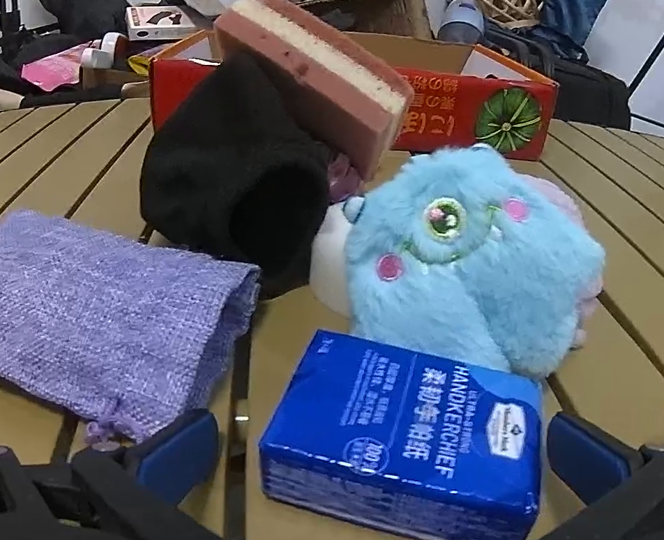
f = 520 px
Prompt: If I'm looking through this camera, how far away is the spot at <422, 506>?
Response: 4.7 inches.

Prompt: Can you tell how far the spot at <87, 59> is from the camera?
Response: 24.1 inches.

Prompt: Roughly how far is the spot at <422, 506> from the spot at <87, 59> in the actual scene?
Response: 27.5 inches.

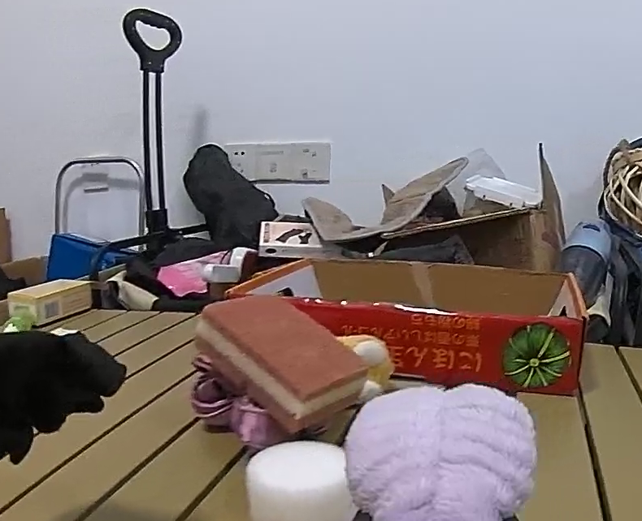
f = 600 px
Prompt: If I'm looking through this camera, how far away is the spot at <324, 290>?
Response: 30.9 inches.

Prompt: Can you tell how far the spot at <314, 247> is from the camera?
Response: 38.2 inches.

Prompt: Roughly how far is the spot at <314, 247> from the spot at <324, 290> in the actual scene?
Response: 7.7 inches.

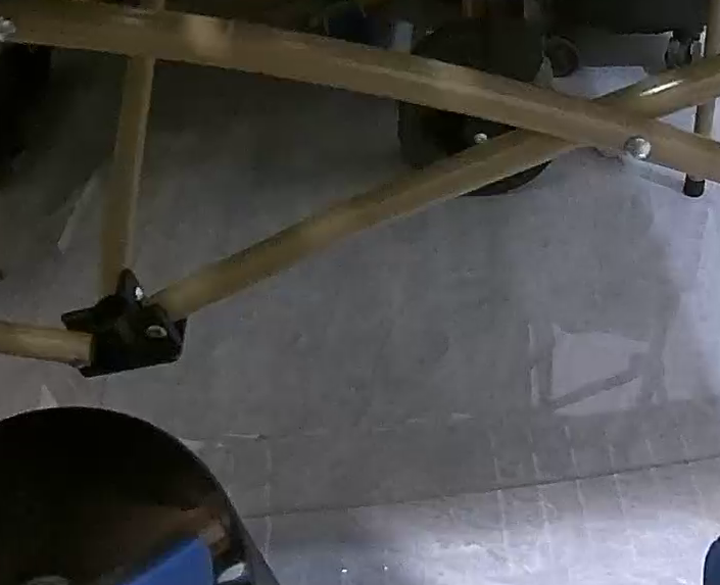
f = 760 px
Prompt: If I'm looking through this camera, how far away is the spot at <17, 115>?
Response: 42.3 inches.

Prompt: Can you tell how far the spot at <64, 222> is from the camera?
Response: 36.1 inches.

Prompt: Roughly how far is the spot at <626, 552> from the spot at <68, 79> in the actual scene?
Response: 44.9 inches.

